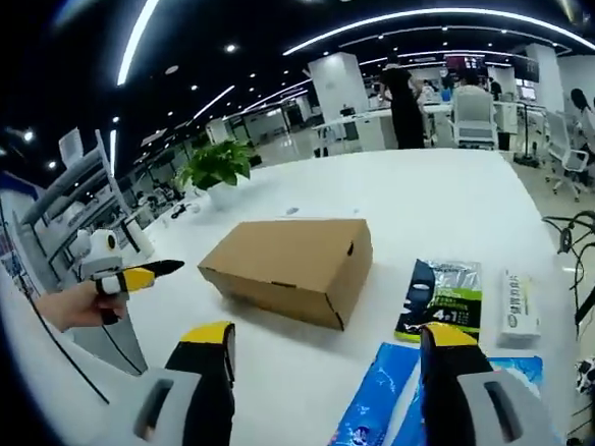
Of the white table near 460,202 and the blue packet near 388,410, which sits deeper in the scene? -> the white table
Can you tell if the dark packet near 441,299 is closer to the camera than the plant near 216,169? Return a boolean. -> true
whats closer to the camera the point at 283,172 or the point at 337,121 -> the point at 283,172
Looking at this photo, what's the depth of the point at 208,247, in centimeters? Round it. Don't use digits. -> sixty-seven centimetres
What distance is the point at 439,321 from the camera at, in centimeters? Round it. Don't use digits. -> twenty-two centimetres
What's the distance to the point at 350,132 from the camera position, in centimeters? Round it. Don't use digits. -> four hundred eighty-five centimetres
